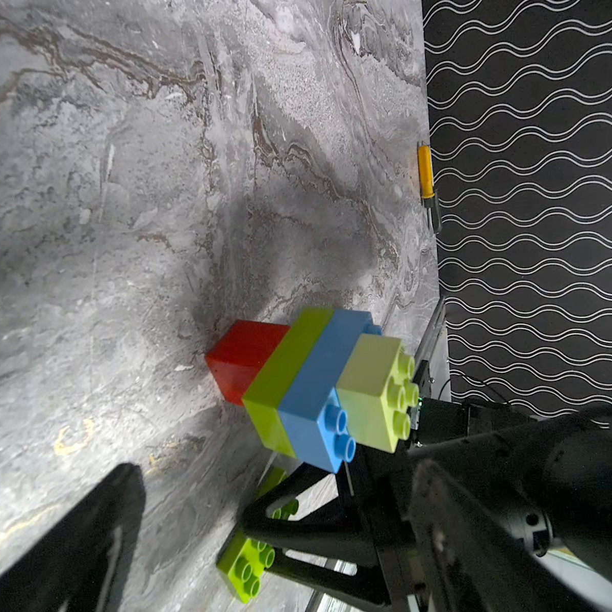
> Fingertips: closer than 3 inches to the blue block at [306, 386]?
yes
